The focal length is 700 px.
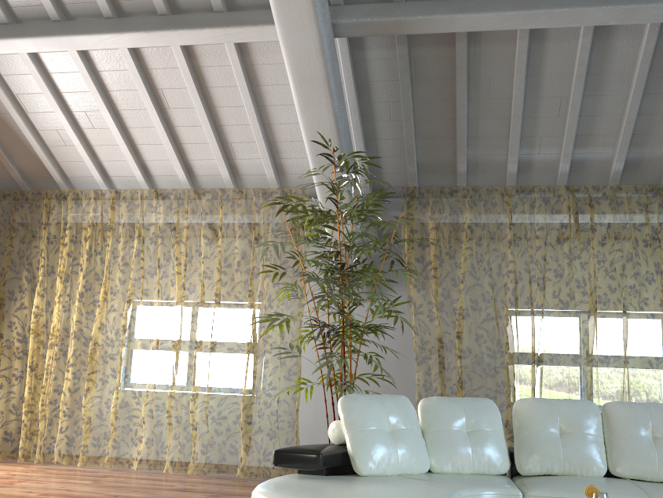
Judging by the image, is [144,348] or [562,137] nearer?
[562,137]

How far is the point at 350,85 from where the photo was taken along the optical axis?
543 centimetres

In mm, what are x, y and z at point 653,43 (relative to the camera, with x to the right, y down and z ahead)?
(2225, -1414, 4813)

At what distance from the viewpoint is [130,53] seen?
17.9ft

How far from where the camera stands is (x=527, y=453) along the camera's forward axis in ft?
12.1

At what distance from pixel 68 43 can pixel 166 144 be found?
1260 millimetres

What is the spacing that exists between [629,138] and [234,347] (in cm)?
996

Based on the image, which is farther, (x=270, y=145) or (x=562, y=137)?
(x=270, y=145)

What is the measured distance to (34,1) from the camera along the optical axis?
5266 millimetres

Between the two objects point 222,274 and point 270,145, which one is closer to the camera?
point 270,145

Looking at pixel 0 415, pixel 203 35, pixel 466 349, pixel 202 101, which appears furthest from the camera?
pixel 0 415

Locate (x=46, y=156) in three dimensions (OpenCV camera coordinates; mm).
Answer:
(-2651, -861, 6557)

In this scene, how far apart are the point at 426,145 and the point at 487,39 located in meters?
1.13

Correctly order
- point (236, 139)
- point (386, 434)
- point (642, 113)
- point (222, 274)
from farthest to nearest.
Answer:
1. point (222, 274)
2. point (236, 139)
3. point (642, 113)
4. point (386, 434)

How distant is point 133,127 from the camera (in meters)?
6.19

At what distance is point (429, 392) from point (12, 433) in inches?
374

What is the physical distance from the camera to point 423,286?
41.0 ft

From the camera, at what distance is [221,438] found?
13531 millimetres

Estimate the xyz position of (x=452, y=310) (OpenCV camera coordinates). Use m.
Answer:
(2.12, 1.08, 12.19)

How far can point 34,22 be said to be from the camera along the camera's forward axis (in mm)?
5421

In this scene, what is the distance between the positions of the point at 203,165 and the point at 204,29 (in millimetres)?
1730

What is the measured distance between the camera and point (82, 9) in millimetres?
5268

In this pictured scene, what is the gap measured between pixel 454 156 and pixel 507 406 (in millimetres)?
10665
